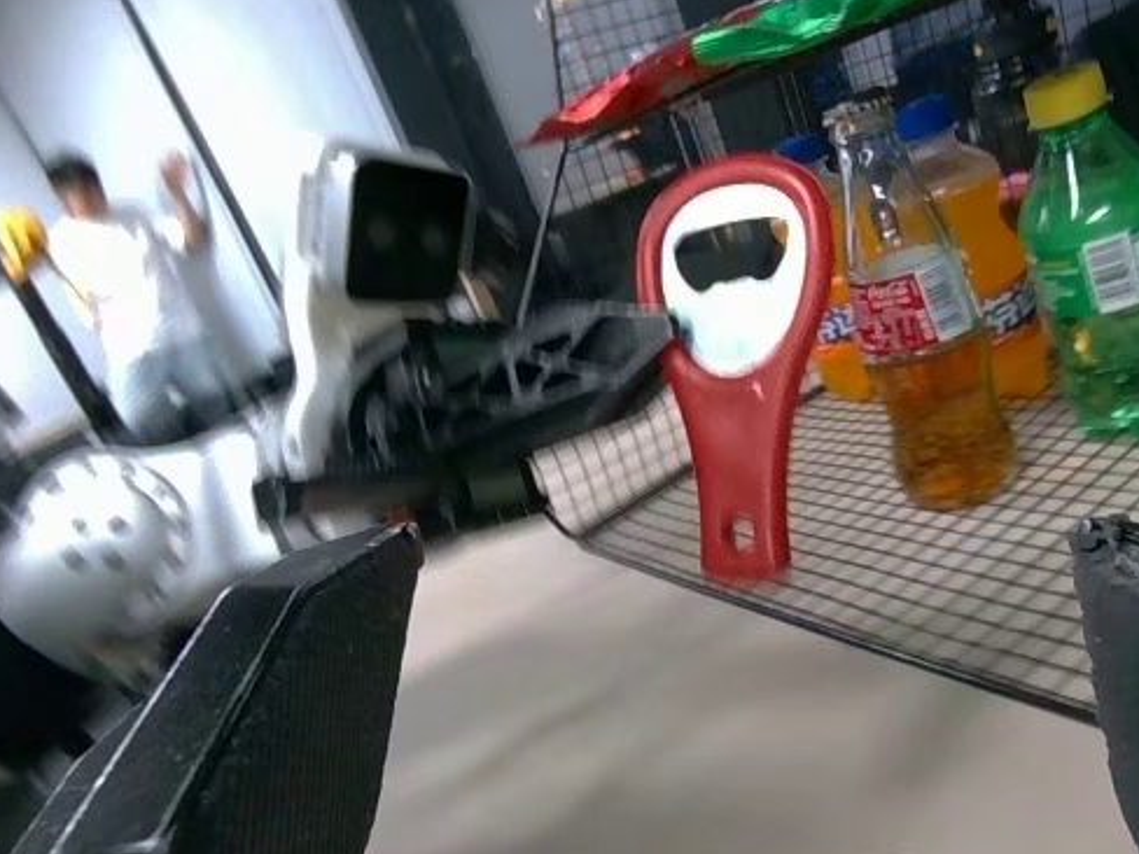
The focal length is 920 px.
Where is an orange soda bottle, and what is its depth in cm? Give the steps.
Pixel: (960, 173)
Edges: (929, 96), (1040, 393)
Apparent size = √((1040 − 929)² + (393 − 96)²) = 317 px
Physical size ≈ 15.6 cm
Distance = focal length × physical size ÷ apparent size = 920 × 15.6 ÷ 317 = 45.3 cm
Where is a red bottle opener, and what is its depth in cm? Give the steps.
Pixel: (738, 362)
Edges: (735, 157), (735, 579)
Apparent size = 579 − 157 = 422 px
Physical size ≈ 9.5 cm
Distance = focal length × physical size ÷ apparent size = 920 × 9.5 ÷ 422 = 20.7 cm
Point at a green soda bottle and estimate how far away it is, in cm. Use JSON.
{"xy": [1100, 215], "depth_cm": 35.0}
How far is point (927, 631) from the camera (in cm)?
33.0
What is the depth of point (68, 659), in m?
0.301
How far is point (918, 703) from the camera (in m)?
0.298
